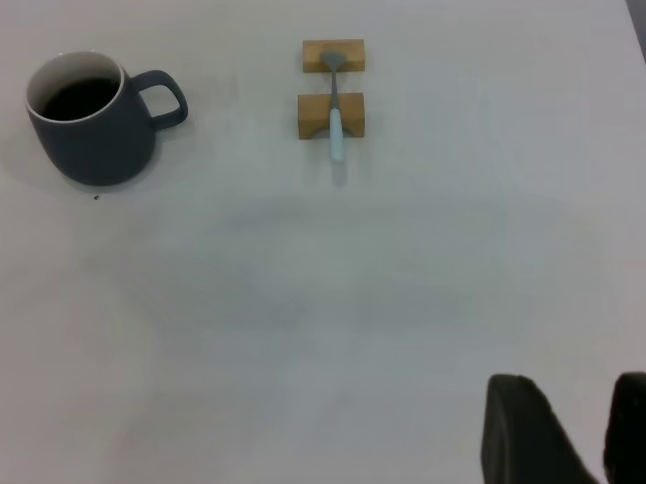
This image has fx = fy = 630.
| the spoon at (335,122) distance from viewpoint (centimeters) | 56 |
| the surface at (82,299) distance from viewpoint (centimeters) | 51 |
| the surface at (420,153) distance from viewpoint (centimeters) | 58 |
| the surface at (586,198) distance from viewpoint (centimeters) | 55 |
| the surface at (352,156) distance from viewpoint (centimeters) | 58 |
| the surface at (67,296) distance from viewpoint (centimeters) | 51 |
